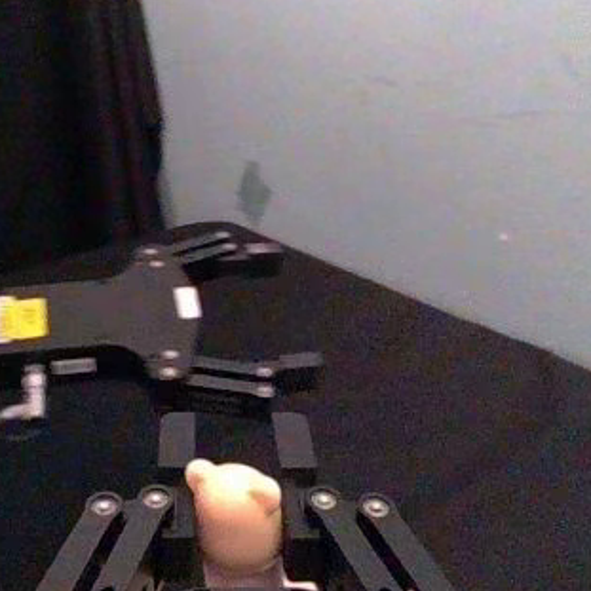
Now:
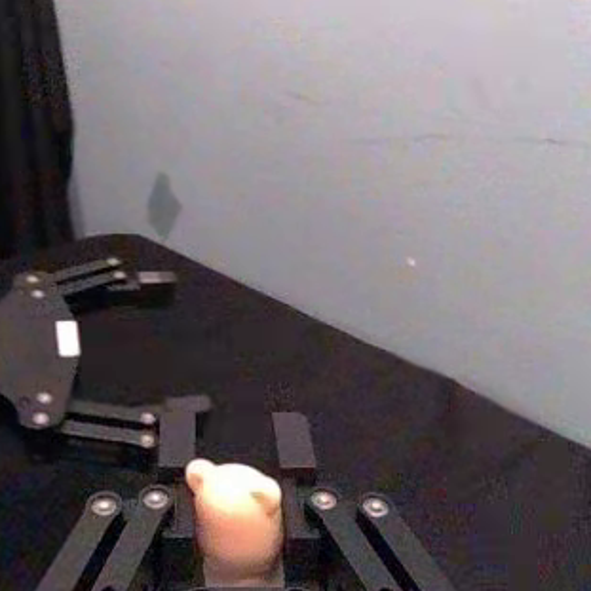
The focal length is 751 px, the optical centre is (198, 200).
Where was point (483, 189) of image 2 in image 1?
[574, 161]
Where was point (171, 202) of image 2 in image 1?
[262, 189]
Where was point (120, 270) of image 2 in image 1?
[230, 242]
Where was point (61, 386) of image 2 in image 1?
[185, 344]
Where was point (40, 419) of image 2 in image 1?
[168, 372]
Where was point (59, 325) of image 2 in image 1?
[179, 292]
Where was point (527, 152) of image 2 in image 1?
out of view
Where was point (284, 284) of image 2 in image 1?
[374, 263]
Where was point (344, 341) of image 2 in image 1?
[437, 315]
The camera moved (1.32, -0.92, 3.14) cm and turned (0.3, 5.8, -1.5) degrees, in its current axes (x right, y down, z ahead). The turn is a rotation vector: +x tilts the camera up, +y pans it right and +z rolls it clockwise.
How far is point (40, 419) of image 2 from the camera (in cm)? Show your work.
Match in image 1: (168, 372)
Lens distortion: small
With the camera's turn undone = (168, 372) rotated by (-0.3, -5.8, 1.5) degrees = (87, 376)
Shift in x = 87 - 40 = 47 px
Pixels from centre = 87 - 198 = -111 px
Depth = (focal length × move right - pixels from centre × move ahead) / shift = (751 × 1.32 - (-111) × 3.14) / 47 = (991.32 - (-348.54)) / 47 = 1339.86 / 47 = 28.5 cm
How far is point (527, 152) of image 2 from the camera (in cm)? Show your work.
Match in image 1: out of view, so can't triangulate
Estimated depth ≈ 44.3 cm
